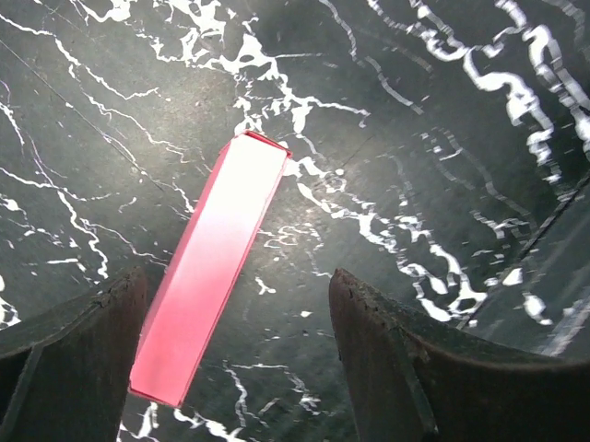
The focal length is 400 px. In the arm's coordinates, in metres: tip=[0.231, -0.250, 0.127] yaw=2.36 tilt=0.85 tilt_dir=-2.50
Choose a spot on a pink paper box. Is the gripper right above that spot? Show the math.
Pink paper box: pixel (199, 280)
Where the gripper would land: (225, 261)
Offset right in the image ≈ -0.012 m
Offset up in the image ≈ -0.009 m
Image right, in the arm's axes = (cos(yaw), sin(yaw)) = (cos(2.36), sin(2.36)) = (-0.710, 0.704)
Image up, in the arm's axes = (-sin(yaw), cos(yaw)) = (-0.704, -0.710)
Move = offset right × image right + offset up × image up = -0.012 × (-0.710, 0.704) + (-0.009) × (-0.704, -0.710) = (0.015, -0.002) m
Goal = tip + move = (0.231, -0.250) + (0.015, -0.002) = (0.246, -0.252) m
Length of the move = √(0.015² + (-0.002)²) = 0.015 m
Lined up (within 0.02 m)? 0.015 < 0.02, so yes
